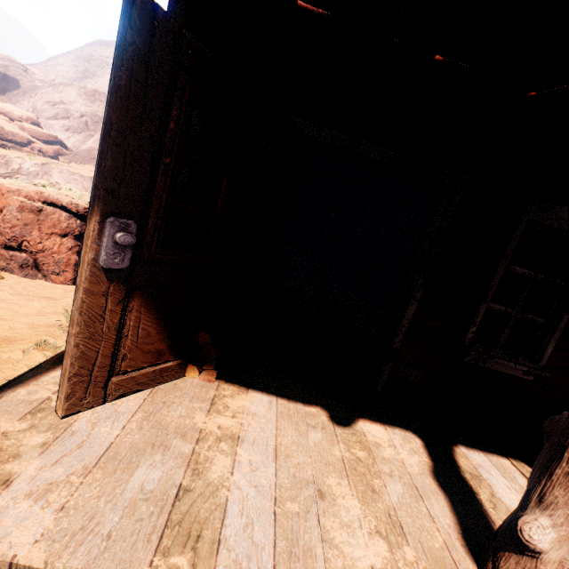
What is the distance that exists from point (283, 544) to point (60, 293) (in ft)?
17.9

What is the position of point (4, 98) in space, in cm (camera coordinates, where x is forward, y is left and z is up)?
(4847, 4779, 3173)

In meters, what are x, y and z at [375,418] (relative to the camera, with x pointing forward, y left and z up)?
(2.61, -0.84, -1.23)

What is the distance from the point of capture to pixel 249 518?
1.42m

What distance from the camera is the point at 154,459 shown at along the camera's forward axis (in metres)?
1.56

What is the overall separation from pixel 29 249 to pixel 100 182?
511 cm

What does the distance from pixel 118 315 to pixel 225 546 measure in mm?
1289

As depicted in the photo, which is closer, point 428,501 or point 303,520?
point 303,520

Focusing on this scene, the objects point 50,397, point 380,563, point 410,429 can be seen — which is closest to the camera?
point 380,563

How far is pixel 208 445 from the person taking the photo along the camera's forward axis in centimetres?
175

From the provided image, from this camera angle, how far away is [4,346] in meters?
3.40

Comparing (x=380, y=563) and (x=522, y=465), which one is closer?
(x=380, y=563)

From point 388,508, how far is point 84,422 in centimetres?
186

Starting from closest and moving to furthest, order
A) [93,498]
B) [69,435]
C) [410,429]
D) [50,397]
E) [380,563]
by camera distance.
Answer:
[93,498] < [380,563] < [69,435] < [50,397] < [410,429]

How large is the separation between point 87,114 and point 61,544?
6512cm

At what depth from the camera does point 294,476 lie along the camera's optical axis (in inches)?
69.0

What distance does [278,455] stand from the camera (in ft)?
6.13

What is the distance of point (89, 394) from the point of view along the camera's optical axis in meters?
1.71

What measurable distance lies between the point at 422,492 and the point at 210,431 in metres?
1.49

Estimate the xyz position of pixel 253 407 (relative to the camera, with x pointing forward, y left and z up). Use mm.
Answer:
(2242, 242, -970)

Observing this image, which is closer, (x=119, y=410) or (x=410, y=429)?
(x=119, y=410)

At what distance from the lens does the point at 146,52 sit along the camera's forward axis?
4.35ft

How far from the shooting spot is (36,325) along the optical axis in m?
3.99
